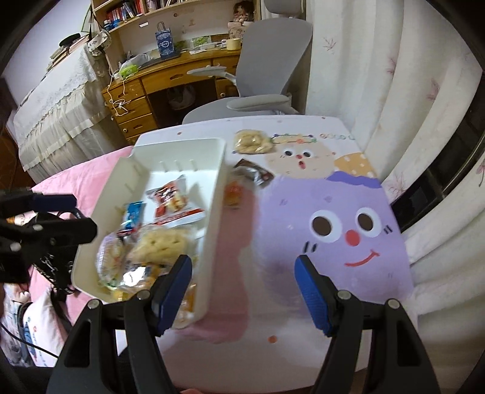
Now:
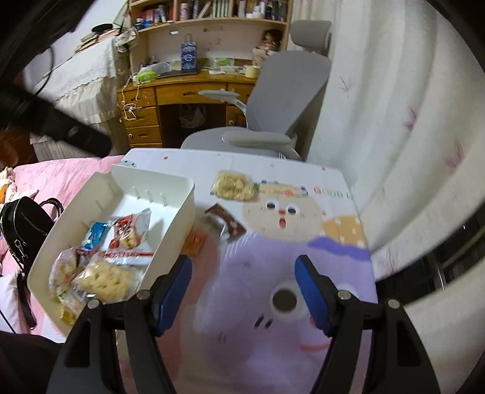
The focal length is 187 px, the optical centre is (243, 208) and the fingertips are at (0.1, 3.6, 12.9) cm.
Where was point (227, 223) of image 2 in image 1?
[258, 170]
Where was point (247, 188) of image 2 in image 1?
[265, 142]
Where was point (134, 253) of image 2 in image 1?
[183, 214]
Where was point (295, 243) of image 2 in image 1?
[317, 179]
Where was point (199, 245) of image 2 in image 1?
[239, 194]
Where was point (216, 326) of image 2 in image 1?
[272, 259]
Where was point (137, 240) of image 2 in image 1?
[184, 201]
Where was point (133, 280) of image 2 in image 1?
[191, 234]
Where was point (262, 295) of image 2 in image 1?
[303, 225]
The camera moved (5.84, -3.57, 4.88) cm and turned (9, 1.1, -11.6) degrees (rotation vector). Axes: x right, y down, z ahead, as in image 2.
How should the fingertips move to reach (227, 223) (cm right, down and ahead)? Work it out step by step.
Same point in image 1: (258, 170)
Lens distortion: small
With the camera's turn undone = (258, 170) rotated by (-9, -1.1, 11.6) degrees = (258, 203)
Shift in x = 258 - 227 = 31 px
Pixels from centre = 258 - 243 = 15 px
Depth = (focal length · move right - pixels from centre · move ahead) / shift = (187 · 5.84 - 15 · 4.88) / 31 = (1092.08 - 73.2) / 31 = 1018.88 / 31 = 32.9 cm
Right of the camera = (x - centre x) · depth / focal length = (227 - 243) · 32.9 / 187 = -2.8 cm
Down from the camera = (y - centre y) · depth / focal length = (223 - 208) · 32.9 / 187 = 2.6 cm
From the fingertips = (right, down, depth) - fingertips = (-2.8, 2.6, 32.9) - (0.1, 3.6, 12.9) = (-2.9, -1.0, 20.0) cm
Between the fingers? no
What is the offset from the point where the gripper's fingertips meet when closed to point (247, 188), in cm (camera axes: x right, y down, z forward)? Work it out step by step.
Same point in image 1: (265, 142)
Lens distortion: too large to triangulate
Estimated depth ≈ 38.5 cm
Right of the camera = (x - centre x) · depth / focal length = (247 - 243) · 38.5 / 187 = 0.8 cm
Down from the camera = (y - centre y) · depth / focal length = (188 - 208) · 38.5 / 187 = -4.1 cm
From the fingertips = (right, down, depth) - fingertips = (0.8, -4.1, 38.5) - (0.1, 3.6, 12.9) = (0.7, -7.7, 25.6) cm
Between the fingers? no
